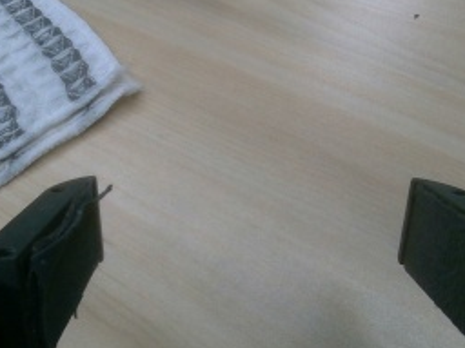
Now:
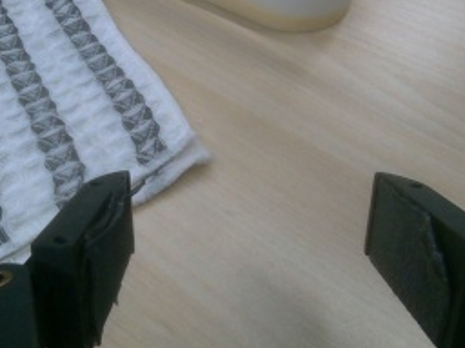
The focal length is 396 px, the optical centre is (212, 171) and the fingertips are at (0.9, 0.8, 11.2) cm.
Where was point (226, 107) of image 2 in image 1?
[154, 44]
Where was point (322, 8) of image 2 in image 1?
out of view
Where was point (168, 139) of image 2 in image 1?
[97, 76]
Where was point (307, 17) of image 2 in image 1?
out of view
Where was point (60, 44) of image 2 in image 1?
out of view
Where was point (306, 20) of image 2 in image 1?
out of view
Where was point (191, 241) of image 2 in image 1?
[126, 165]
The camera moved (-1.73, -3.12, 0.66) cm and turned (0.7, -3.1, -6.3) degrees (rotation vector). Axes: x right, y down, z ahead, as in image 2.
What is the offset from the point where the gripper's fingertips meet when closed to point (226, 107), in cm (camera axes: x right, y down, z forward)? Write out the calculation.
In image 1: (154, 44)
Lens distortion: small
Without the rotation = (154, 44) rotated by (-0.7, 3.1, 6.3) degrees = (190, 46)
Disparity in y = 46 - 107 = -61 px
Pixels from centre = 46 - 171 = -125 px
Depth = (focal length * move down - pixels from centre * move ahead) / disparity = (396 * (-3.12) - (-125) * 0.66) / (-61) = (-1235.52 - (-82.5)) / (-61) = -1153.02 / (-61) = 18.9 cm
Right of the camera = (x - centre x) * depth / focal length = (226 - 212) * 18.9 / 396 = 0.7 cm
Down from the camera = (y - centre y) * depth / focal length = (107 - 171) * 18.9 / 396 = -3.1 cm
Offset = (right, down, depth) - fingertips = (0.7, -3.1, 18.9) - (0.9, 0.8, 11.2) = (-0.2, -3.9, 7.7) cm
Between the fingers? no
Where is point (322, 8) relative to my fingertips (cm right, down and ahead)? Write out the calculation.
In image 1: out of view, so can't triangulate
Estimated depth ≈ 20.0 cm
Right of the camera ≈ 5.6 cm
Down from the camera ≈ -8.4 cm
Offset = (right, down, depth) - fingertips = (5.6, -8.4, 20.0) - (0.9, 0.8, 11.2) = (4.7, -9.2, 8.8) cm
Between the fingers? no
